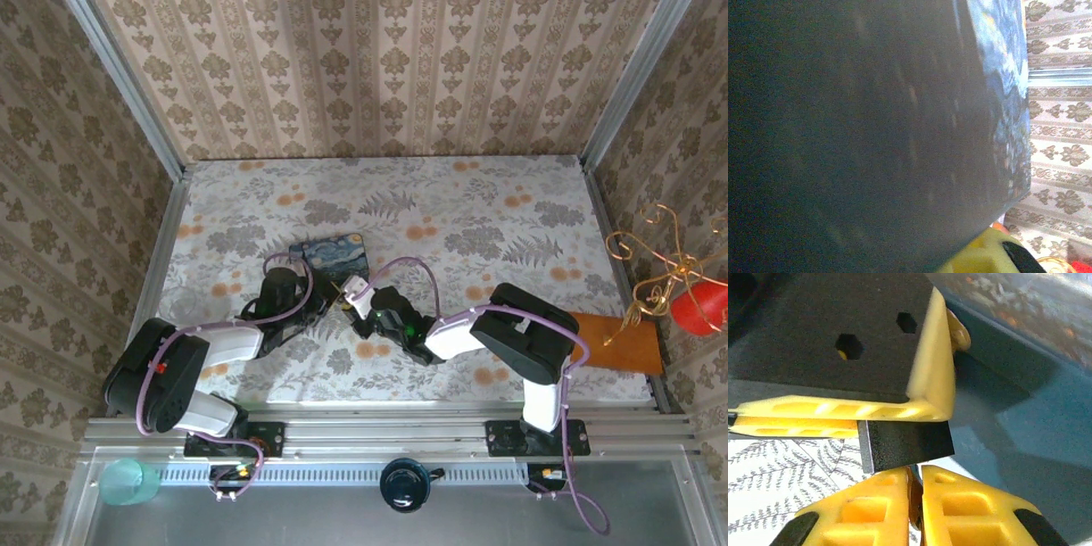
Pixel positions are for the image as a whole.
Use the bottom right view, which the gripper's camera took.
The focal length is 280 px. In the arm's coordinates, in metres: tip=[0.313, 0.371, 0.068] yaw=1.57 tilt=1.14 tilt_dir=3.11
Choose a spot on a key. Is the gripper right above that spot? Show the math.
Key: at (912, 479)
Where the gripper would land: (914, 480)
Gap right in the picture ≈ -0.001 m
Gap up in the picture ≈ -0.003 m
Picture right, in the arm's axes = (cos(yaw), sin(yaw)) = (cos(1.57), sin(1.57)) = (0.001, 1.000)
Picture up, in the arm's axes = (-sin(yaw), cos(yaw)) = (-1.000, 0.001)
Move = gap right * picture right + gap up * picture up = -0.001 * (0.001, 1.000) + (-0.003) * (-1.000, 0.001) = (0.003, -0.001) m
New position = tip + move = (0.313, 0.371) + (0.003, -0.001) = (0.316, 0.370) m
Distance to move = sqrt(0.003^2 + (-0.001)^2) = 0.003 m
Lined up (within 0.02 m)? 0.003 < 0.02, so yes
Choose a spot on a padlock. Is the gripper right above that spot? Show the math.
Padlock: at (906, 447)
Where the gripper would land: (914, 480)
Gap right in the picture ≈ -0.003 m
Gap up in the picture ≈ 0.004 m
Picture right, in the arm's axes = (cos(yaw), sin(yaw)) = (cos(1.57), sin(1.57)) = (0.001, 1.000)
Picture up, in the arm's axes = (-sin(yaw), cos(yaw)) = (-1.000, 0.001)
Move = gap right * picture right + gap up * picture up = -0.003 * (0.001, 1.000) + 0.004 * (-1.000, 0.001) = (-0.004, -0.003) m
New position = tip + move = (0.313, 0.371) + (-0.004, -0.003) = (0.309, 0.368) m
Distance to move = sqrt((-0.004)^2 + (-0.003)^2) = 0.005 m
Lined up (within 0.02 m)? 0.005 < 0.02, so yes
